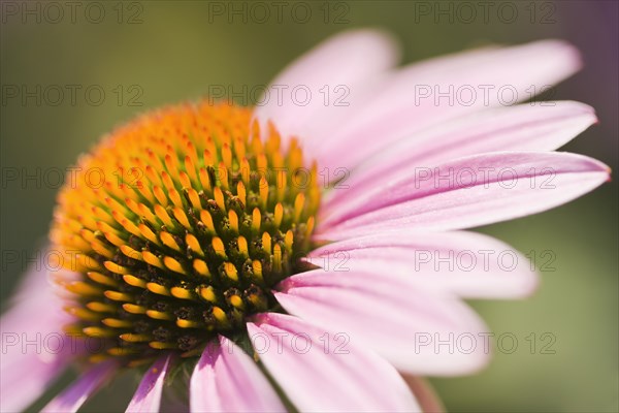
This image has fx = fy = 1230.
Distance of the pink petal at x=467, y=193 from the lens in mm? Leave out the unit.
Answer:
136
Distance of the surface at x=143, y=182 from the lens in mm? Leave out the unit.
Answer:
158
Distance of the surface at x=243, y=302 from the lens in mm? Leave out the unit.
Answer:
146
